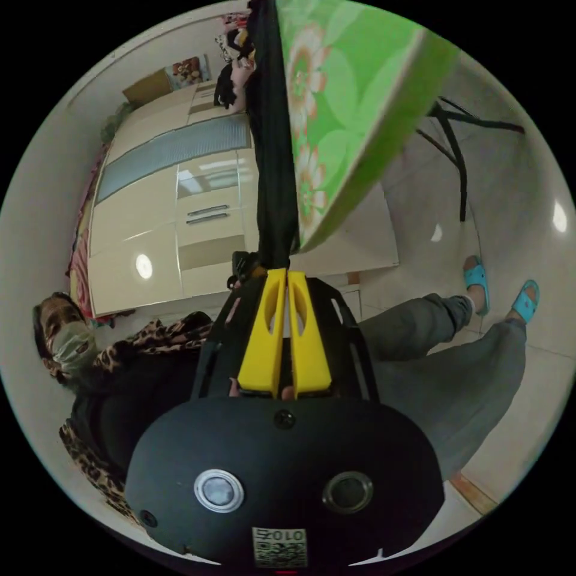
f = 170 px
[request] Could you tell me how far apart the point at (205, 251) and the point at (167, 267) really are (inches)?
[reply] 12.7 in
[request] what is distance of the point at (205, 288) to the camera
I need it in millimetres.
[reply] 1090 mm
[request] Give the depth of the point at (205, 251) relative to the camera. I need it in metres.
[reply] 1.041 m
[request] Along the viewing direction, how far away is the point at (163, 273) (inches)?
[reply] 39.8 in
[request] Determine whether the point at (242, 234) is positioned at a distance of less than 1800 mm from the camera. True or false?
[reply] True
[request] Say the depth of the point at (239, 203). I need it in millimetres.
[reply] 1026 mm
